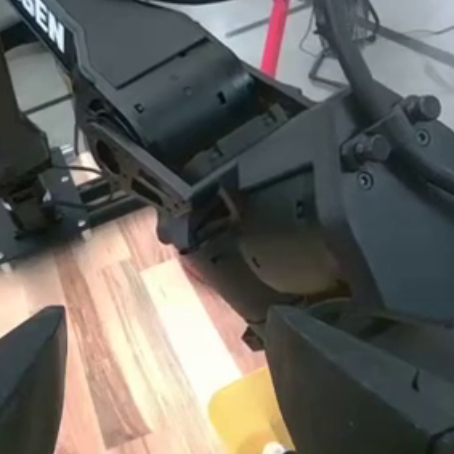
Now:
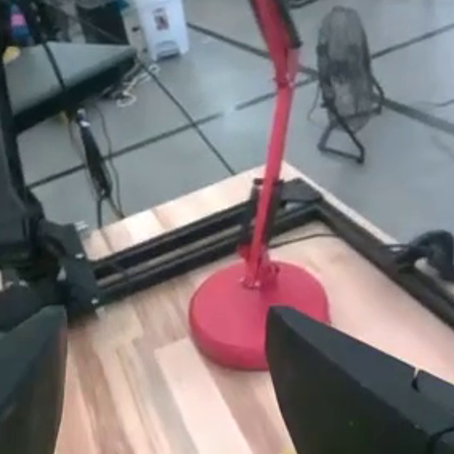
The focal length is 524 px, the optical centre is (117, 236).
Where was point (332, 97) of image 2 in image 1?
[327, 20]
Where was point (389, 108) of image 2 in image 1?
[383, 36]
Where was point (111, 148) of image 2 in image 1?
hidden
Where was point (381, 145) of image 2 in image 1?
[372, 74]
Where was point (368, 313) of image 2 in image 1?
hidden
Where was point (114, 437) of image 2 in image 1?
[101, 354]
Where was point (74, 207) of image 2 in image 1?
[61, 131]
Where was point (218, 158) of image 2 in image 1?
hidden
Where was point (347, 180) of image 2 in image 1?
hidden
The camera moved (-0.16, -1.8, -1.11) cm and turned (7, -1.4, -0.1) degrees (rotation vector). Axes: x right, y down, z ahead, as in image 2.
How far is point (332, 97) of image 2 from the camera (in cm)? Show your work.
Same point in image 1: (327, 20)
Lens distortion: small
Corrected for the turn = (327, 20) rotated by (-7, 1.4, 0.1) degrees = (333, 90)
Shift in y = 90 − 97 = -7 px, too small to triangulate
Depth ≈ 256.9 cm
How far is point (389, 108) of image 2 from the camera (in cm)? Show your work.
Same point in image 1: (383, 36)
Lens distortion: small
Corrected for the turn = (383, 36) rotated by (-7, 1.4, 0.1) degrees = (389, 105)
Shift in y = 105 − 108 = -3 px, too small to triangulate
Depth ≈ 265.9 cm
